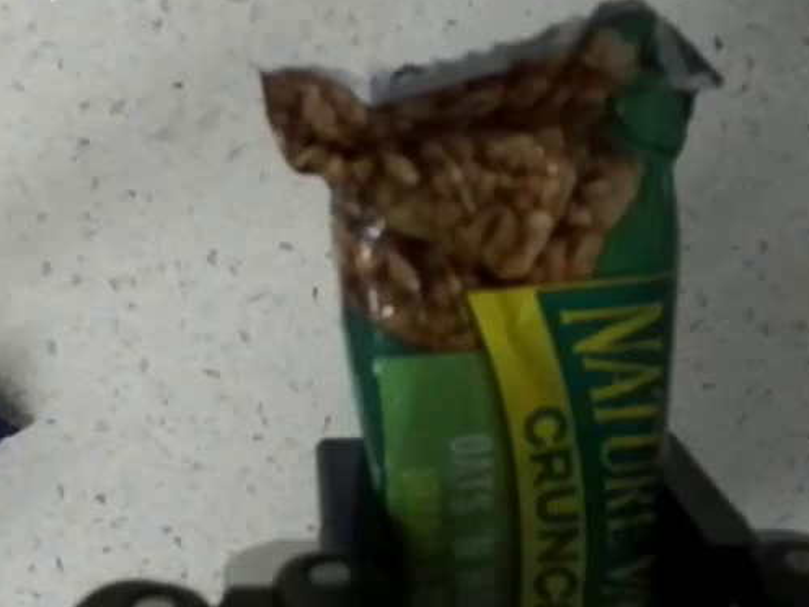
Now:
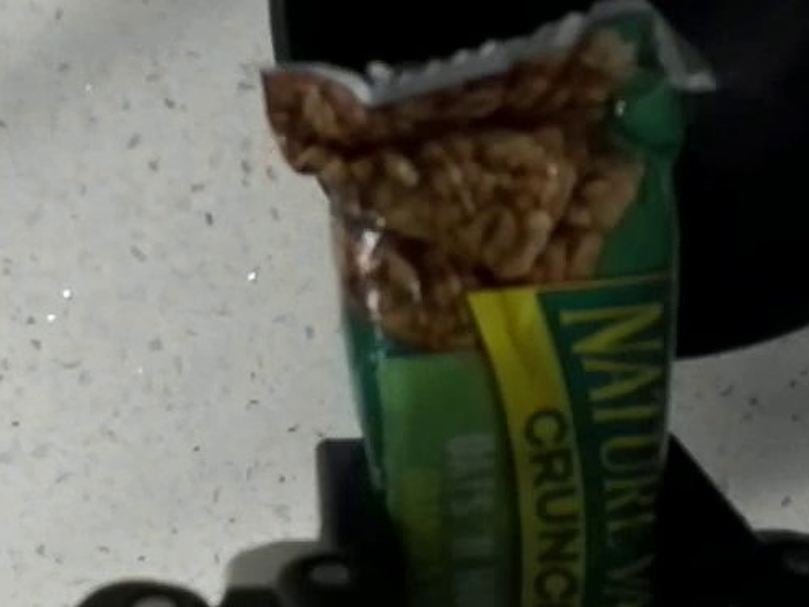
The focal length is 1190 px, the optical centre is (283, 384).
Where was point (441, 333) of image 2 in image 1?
moved
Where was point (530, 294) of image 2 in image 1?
moved
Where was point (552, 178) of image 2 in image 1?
moved
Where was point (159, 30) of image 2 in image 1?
out of view
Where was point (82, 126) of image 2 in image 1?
out of view
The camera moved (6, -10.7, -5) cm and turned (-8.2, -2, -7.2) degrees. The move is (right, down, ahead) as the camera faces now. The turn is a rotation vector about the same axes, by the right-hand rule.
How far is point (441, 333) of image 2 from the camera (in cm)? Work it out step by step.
In image 1: it moved, so can't triangulate
Depth ≈ 13.5 cm
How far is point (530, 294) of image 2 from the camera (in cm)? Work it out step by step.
In image 1: it moved, so can't triangulate
Depth ≈ 13.3 cm
